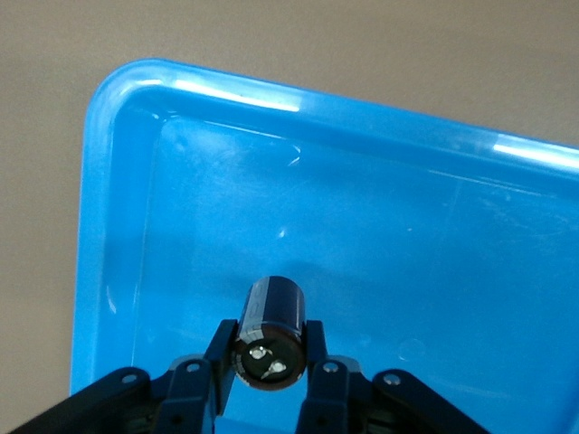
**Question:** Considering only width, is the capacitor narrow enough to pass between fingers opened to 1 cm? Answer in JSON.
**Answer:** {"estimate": false}

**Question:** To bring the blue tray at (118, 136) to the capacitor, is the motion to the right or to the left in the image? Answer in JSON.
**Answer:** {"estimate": "right"}

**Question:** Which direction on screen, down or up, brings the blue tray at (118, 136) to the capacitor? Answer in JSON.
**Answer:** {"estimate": "down"}

